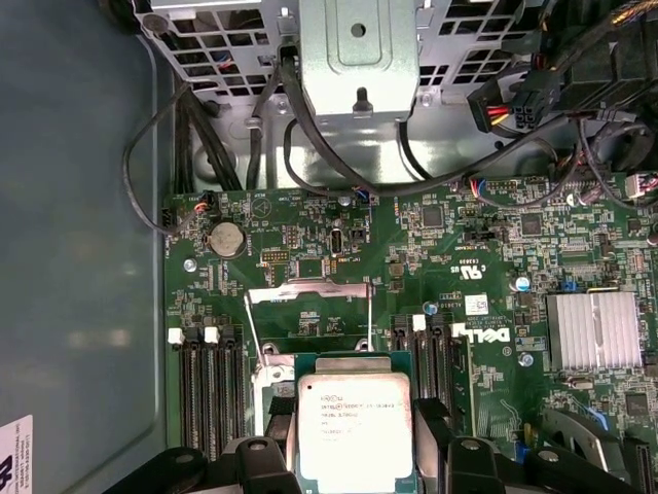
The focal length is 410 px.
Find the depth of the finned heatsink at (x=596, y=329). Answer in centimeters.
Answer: about 22.6 centimeters
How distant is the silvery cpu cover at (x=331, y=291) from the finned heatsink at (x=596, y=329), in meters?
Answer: about 0.151 meters
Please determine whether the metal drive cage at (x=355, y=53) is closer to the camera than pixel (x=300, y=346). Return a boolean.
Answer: true
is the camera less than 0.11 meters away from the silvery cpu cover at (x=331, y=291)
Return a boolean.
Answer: false
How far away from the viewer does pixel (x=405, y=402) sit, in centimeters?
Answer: about 14.6 centimeters
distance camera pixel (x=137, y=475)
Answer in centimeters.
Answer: about 9.3 centimeters
